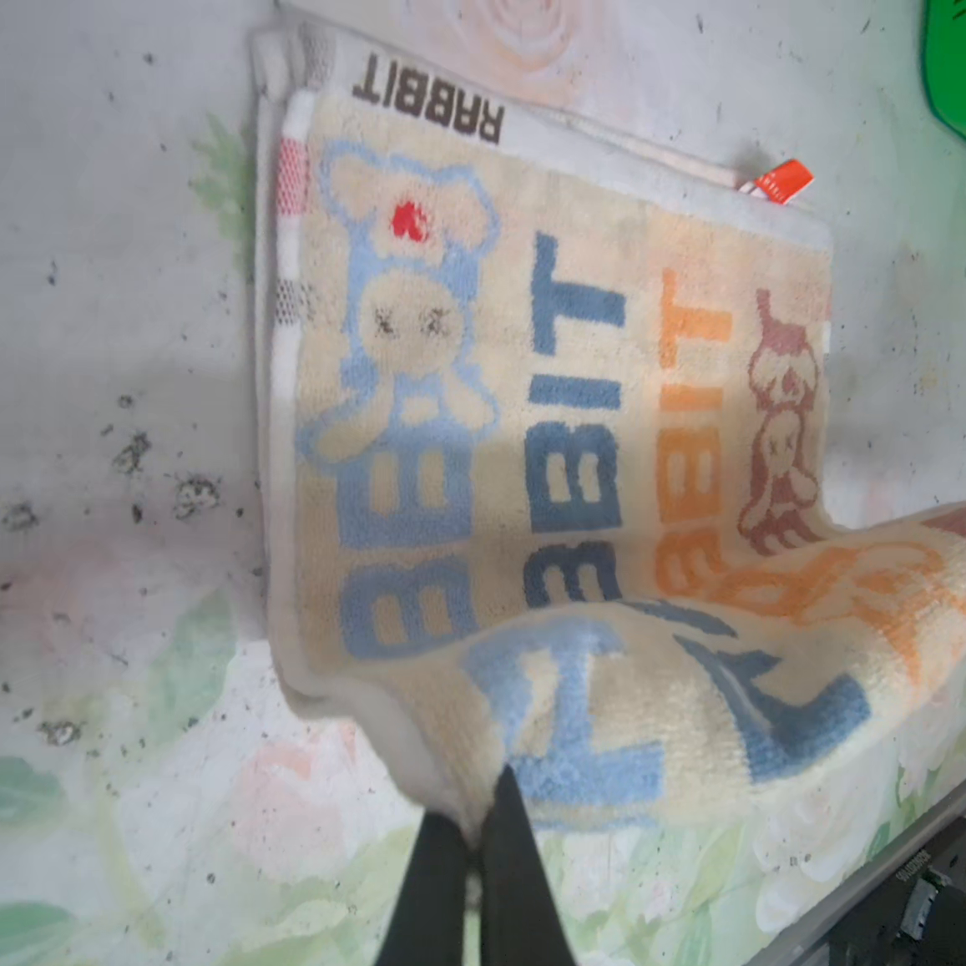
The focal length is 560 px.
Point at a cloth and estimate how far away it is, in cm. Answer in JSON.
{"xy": [570, 586], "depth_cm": 18.7}
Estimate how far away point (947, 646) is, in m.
0.162
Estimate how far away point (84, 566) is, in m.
0.127
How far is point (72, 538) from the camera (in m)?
0.125
